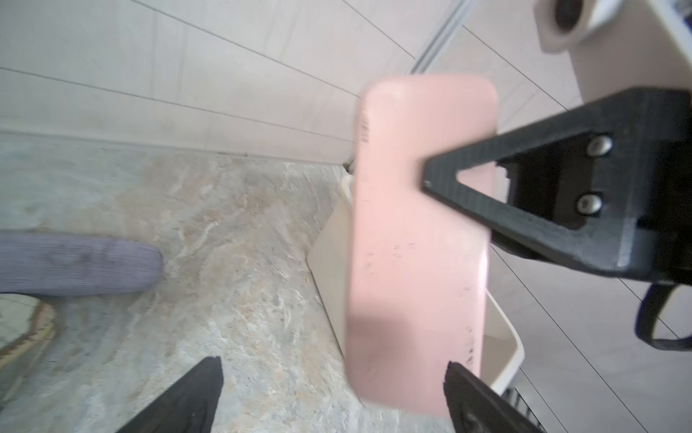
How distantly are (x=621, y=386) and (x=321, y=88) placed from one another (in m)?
0.815

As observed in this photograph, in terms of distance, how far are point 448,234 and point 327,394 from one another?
1.038 ft

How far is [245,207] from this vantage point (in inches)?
17.80

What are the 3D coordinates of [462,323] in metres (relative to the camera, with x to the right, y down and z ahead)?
(0.060, 0.042, 0.114)

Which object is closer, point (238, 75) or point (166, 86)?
point (166, 86)

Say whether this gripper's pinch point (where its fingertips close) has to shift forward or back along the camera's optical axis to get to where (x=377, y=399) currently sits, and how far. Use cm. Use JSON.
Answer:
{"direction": "forward", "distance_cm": 2.4}

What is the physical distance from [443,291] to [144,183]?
17.52 inches

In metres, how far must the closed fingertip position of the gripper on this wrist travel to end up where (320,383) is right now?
0.292

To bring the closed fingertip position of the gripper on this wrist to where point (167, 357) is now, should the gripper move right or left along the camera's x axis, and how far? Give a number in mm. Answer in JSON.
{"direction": "left", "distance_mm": 190}

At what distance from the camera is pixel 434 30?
0.587 meters

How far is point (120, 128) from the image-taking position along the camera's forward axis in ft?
1.322

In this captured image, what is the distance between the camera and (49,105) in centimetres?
33.9

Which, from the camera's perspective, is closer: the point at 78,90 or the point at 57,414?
the point at 57,414

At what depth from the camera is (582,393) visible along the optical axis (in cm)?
49.0

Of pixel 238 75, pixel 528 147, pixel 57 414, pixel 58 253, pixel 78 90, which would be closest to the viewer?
pixel 528 147

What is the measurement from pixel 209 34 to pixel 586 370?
2.938 ft

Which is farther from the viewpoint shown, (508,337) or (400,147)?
(508,337)

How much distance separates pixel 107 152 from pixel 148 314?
258 mm

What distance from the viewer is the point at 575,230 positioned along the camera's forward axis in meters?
0.100

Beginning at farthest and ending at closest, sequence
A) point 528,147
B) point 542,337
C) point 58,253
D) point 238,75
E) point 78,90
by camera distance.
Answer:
point 542,337, point 238,75, point 78,90, point 58,253, point 528,147

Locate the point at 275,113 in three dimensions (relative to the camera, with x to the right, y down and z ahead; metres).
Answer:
(-0.135, -0.235, 0.533)

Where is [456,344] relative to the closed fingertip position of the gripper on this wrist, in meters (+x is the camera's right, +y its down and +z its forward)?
(0.057, 0.002, 0.020)

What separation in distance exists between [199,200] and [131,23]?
233 millimetres

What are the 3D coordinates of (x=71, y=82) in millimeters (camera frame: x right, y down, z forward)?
(-367, -188, 334)

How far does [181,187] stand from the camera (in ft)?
1.330

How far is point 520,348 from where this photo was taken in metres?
0.352

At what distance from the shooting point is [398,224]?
0.381ft
